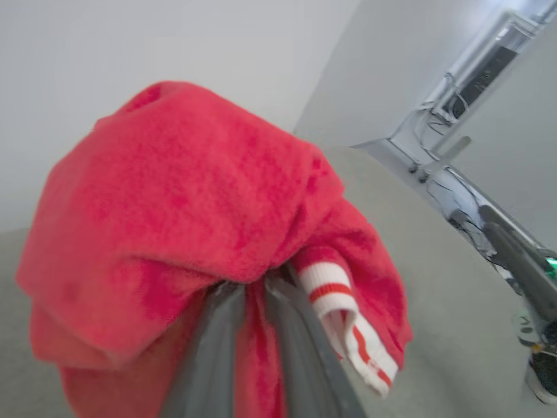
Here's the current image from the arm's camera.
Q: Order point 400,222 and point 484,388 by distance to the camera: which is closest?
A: point 484,388
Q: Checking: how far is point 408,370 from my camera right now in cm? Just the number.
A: 34.5
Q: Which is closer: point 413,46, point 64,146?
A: point 64,146
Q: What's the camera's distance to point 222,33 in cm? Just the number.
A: 36.3
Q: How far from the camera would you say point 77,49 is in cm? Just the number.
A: 27.6
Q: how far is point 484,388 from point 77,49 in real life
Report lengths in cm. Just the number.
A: 63.1
